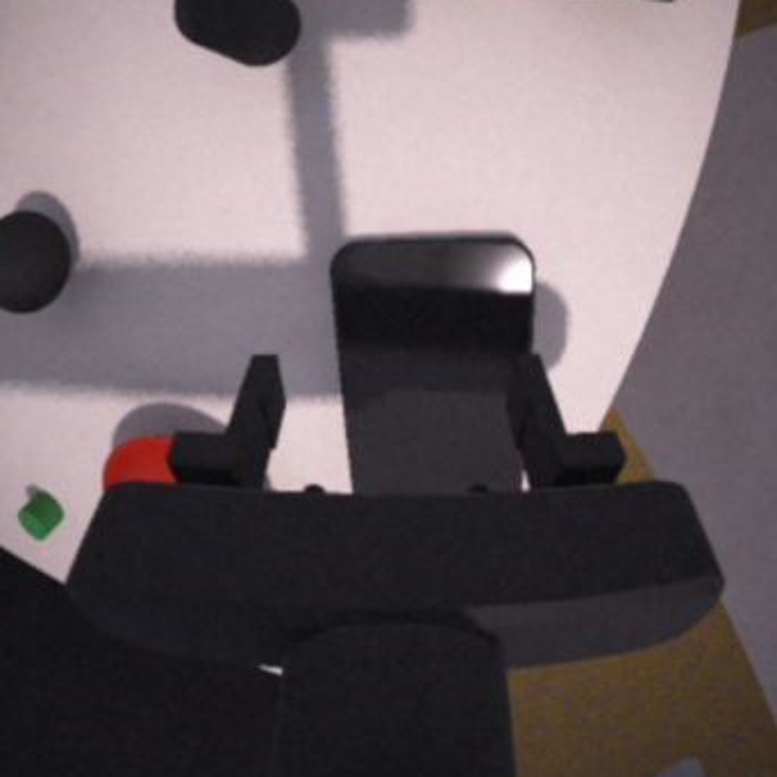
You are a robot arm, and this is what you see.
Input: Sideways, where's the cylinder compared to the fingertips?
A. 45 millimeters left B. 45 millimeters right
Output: A.
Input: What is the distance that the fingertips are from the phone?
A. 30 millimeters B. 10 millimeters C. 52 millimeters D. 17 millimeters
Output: A.
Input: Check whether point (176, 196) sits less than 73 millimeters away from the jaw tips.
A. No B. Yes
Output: A.
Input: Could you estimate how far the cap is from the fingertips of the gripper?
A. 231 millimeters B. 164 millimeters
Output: A.
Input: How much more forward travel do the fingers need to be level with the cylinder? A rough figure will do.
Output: 30 millimeters
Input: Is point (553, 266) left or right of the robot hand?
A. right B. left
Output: A.
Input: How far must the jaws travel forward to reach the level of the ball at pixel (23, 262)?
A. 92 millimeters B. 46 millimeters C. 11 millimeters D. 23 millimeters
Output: D.
